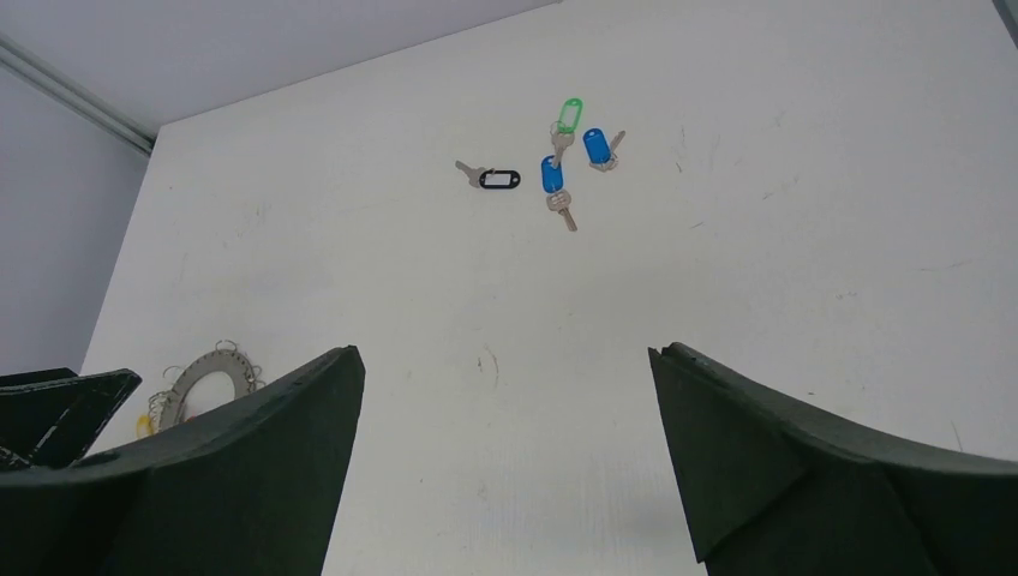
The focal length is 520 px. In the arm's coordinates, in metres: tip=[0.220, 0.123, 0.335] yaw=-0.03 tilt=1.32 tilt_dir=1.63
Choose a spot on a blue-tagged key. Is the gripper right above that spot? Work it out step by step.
Blue-tagged key: pixel (552, 183)
Spot straight below the gripper: (641, 467)
Gap right in the picture ≈ -0.061 m
Gap up in the picture ≈ 0.292 m
Picture right, in the arm's axes = (cos(yaw), sin(yaw)) = (cos(-0.03), sin(-0.03)) = (1.000, -0.030)
Picture up, in the arm's axes = (-sin(yaw), cos(yaw)) = (0.030, 1.000)
Move = gap right × picture right + gap up × picture up = -0.061 × (1.000, -0.030) + 0.292 × (0.030, 1.000) = (-0.052, 0.294) m
Goal = tip + move = (0.220, 0.123) + (-0.052, 0.294) = (0.168, 0.417) m
Distance to move = √((-0.052)² + 0.294²) = 0.299 m
Lined up (within 0.02 m)? 0.299 ≥ 0.02, so no
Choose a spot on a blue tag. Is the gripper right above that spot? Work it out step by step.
Blue tag: pixel (599, 153)
Spot straight below the gripper: (641, 467)
Gap right in the picture ≈ -0.008 m
Gap up in the picture ≈ 0.318 m
Picture right, in the arm's axes = (cos(yaw), sin(yaw)) = (cos(-0.03), sin(-0.03)) = (1.000, -0.030)
Picture up, in the arm's axes = (-sin(yaw), cos(yaw)) = (0.030, 1.000)
Move = gap right × picture right + gap up × picture up = -0.008 × (1.000, -0.030) + 0.318 × (0.030, 1.000) = (0.002, 0.318) m
Goal = tip + move = (0.220, 0.123) + (0.002, 0.318) = (0.222, 0.441) m
Distance to move = √(0.002² + 0.318²) = 0.318 m
Lined up (within 0.02 m)? 0.318 ≥ 0.02, so no
